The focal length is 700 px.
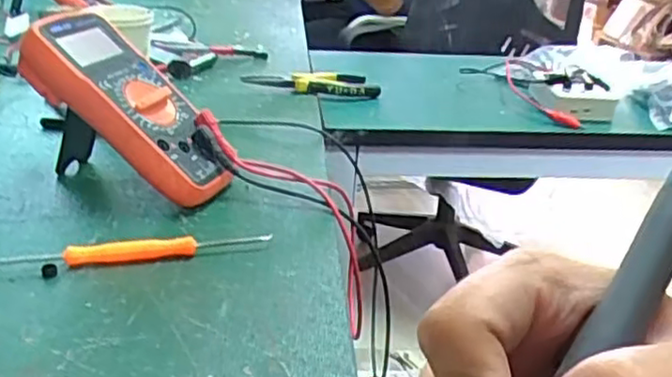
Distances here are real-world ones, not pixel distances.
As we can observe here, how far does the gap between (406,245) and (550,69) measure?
0.964m

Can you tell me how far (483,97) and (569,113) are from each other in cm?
10.9

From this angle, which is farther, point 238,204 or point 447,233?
point 447,233

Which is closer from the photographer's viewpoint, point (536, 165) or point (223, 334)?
point (223, 334)

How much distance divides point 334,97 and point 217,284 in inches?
16.51

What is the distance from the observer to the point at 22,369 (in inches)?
13.36

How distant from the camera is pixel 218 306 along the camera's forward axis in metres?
0.393

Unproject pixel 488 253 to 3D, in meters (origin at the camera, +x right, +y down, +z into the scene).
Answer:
(0.431, 0.185, 1.973)

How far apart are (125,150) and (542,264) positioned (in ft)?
1.202

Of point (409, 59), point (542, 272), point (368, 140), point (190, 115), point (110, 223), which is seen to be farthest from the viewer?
point (409, 59)

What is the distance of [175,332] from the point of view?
371 millimetres

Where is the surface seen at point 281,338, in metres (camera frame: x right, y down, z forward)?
(-0.029, 0.079, 0.369)

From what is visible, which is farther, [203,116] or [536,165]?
[536,165]

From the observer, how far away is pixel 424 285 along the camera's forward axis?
1885 millimetres

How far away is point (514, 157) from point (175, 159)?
41.3cm

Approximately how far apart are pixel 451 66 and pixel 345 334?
664 millimetres

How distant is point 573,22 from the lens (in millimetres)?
1995

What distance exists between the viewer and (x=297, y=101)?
76.3cm

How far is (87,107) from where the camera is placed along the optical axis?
49.1 centimetres

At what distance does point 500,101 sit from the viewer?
82.6 cm

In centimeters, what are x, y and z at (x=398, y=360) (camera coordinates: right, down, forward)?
(10.7, 29.6, 120.1)

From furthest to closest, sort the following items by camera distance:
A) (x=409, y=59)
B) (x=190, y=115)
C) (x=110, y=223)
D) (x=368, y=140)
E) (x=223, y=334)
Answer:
(x=409, y=59) → (x=368, y=140) → (x=190, y=115) → (x=110, y=223) → (x=223, y=334)

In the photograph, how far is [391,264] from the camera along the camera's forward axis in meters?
1.851
